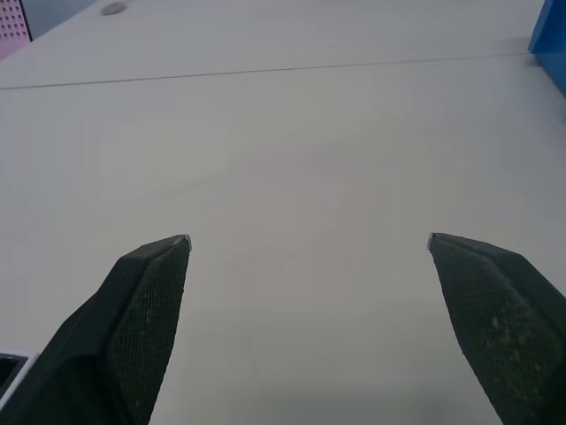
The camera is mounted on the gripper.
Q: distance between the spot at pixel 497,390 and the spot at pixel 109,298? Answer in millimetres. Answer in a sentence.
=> It's about 79 millimetres.
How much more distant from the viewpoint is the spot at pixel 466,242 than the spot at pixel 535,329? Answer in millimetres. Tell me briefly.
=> By about 25 millimetres.
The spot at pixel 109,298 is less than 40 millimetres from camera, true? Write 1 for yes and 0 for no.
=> 0
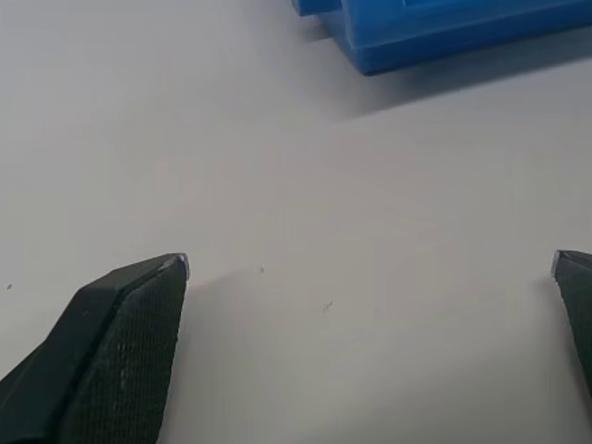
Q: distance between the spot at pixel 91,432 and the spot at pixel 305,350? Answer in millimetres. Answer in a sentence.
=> It's about 47 millimetres.
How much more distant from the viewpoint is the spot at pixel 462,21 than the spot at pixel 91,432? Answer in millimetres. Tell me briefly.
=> By about 74 millimetres.
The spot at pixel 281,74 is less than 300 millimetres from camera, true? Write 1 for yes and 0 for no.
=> 1
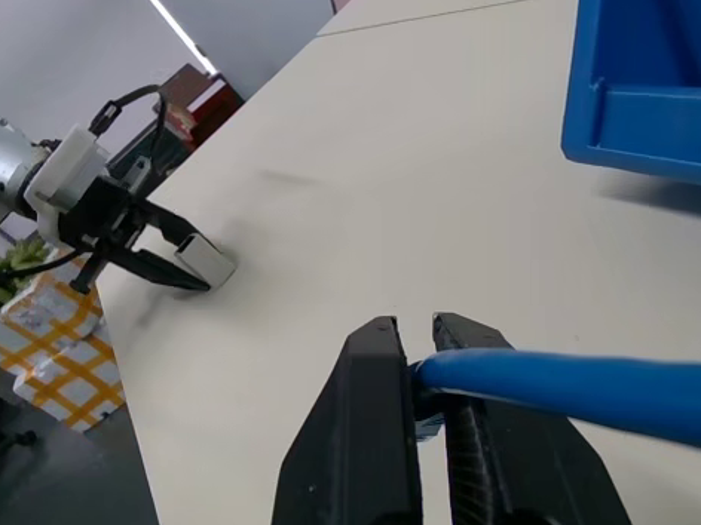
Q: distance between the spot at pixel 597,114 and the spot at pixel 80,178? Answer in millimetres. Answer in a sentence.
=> It's about 290 millimetres.
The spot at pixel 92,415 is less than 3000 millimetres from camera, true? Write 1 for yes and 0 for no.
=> 1
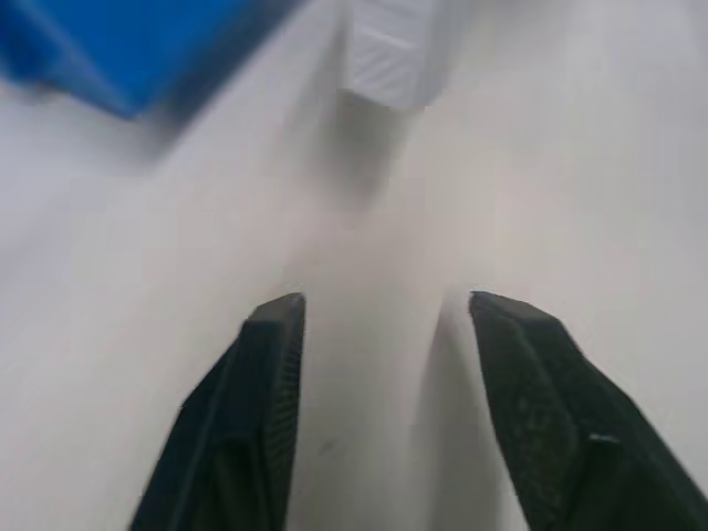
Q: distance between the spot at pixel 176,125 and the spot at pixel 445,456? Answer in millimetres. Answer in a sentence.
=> It's about 129 millimetres.
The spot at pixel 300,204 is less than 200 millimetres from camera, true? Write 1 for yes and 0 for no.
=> 1
